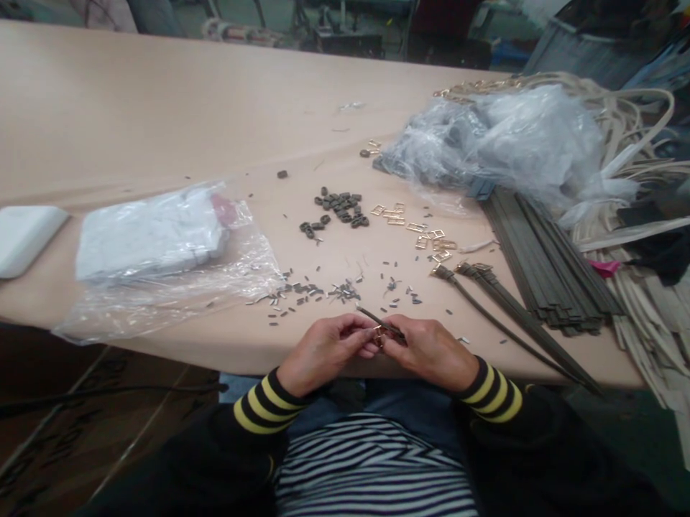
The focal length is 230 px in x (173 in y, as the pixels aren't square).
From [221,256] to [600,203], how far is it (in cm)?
60.5

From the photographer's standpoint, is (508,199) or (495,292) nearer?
(495,292)

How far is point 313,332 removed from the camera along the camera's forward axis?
231 mm

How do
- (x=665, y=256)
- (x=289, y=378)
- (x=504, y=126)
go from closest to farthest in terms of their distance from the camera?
(x=289, y=378), (x=665, y=256), (x=504, y=126)

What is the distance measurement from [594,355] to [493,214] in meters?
0.306

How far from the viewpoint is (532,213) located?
1.159ft

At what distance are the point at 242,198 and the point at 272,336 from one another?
31.8 cm

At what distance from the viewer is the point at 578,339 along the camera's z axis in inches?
10.42

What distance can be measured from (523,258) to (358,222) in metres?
0.270

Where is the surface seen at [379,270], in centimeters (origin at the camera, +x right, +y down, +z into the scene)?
(5.3, 2.4, 33.7)

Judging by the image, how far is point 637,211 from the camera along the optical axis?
0.948 ft

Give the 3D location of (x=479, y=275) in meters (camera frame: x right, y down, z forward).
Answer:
(0.196, 0.032, 0.311)

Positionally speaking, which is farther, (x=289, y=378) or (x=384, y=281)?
(x=384, y=281)

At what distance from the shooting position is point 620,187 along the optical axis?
0.322m

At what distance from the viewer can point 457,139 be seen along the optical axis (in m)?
0.385

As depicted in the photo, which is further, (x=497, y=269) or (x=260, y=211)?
(x=260, y=211)

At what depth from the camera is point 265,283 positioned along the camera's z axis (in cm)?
33.3

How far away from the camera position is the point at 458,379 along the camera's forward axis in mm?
182

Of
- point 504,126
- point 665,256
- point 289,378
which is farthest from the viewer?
point 504,126

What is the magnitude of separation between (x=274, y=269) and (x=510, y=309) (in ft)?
1.124

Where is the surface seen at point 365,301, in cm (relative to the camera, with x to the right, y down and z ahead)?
(2.9, 8.0, 31.1)

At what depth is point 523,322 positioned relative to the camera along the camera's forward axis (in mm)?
280

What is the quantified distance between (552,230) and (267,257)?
0.452m
